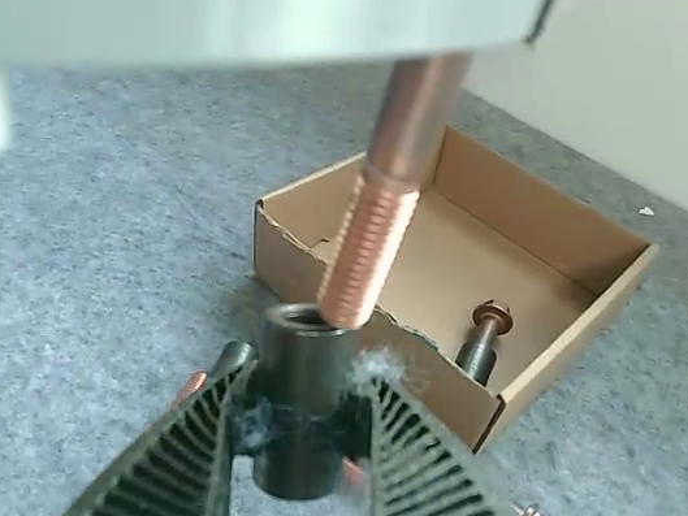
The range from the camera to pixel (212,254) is 33.4 centimeters.
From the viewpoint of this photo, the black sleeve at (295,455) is 10.9 centimeters away.
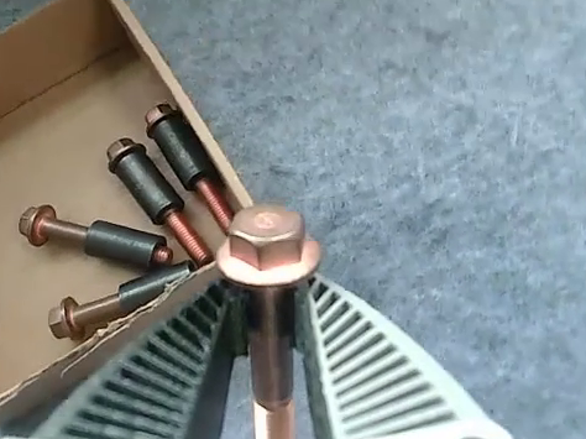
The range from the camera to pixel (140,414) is 8.7 centimeters.
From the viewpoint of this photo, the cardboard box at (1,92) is 28.7 centimeters away.
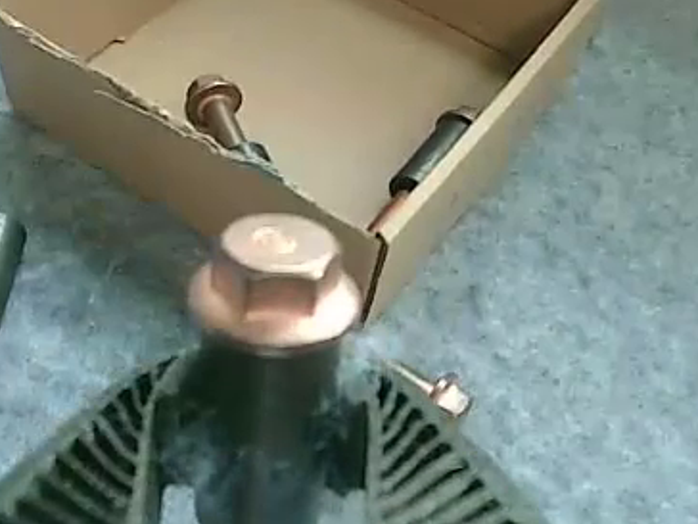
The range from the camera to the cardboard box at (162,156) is 25.7 centimeters.
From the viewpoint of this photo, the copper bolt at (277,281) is 9.4 centimeters away.
